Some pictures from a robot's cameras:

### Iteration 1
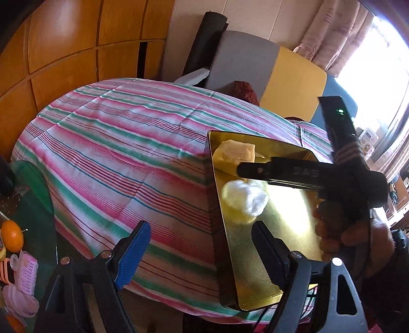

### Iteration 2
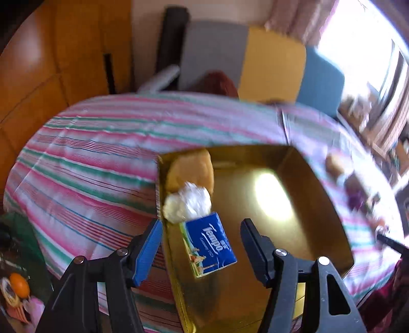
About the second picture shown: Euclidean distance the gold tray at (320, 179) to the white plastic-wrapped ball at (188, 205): 23.9 centimetres
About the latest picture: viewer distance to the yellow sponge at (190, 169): 23.3 centimetres
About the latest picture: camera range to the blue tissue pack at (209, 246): 17.6 centimetres
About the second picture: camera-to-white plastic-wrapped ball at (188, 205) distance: 20.5 centimetres
